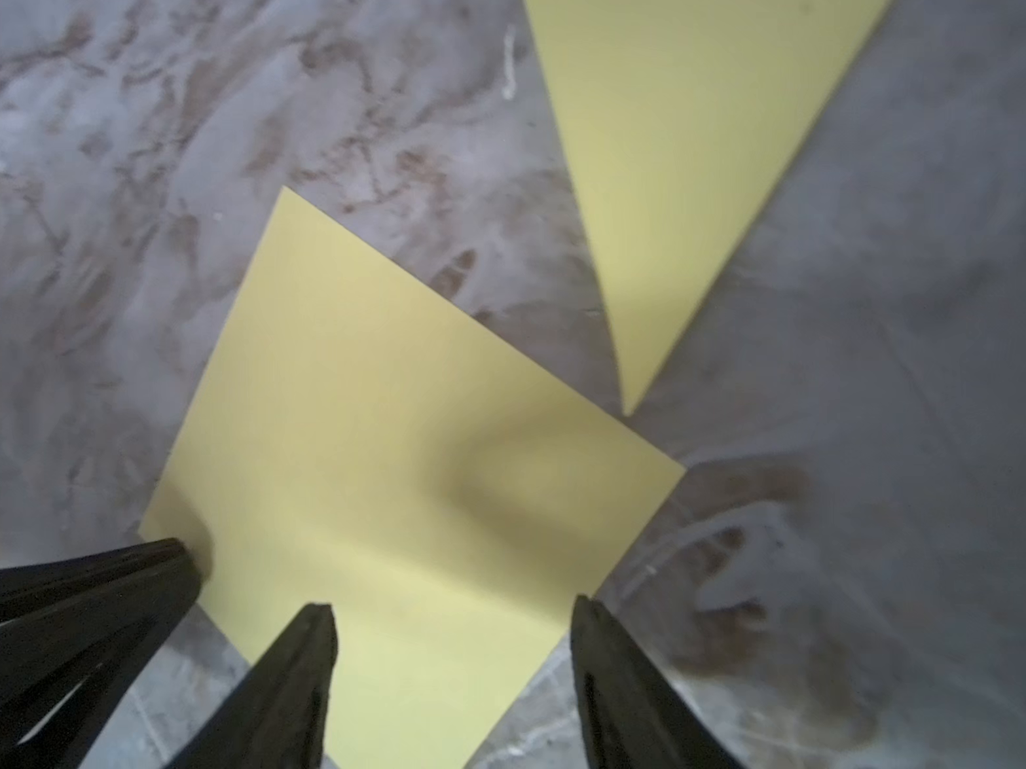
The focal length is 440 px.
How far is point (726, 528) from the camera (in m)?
0.106
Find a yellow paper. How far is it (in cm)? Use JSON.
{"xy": [395, 476], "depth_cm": 13.7}
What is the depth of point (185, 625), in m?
0.174
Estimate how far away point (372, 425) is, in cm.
13.9
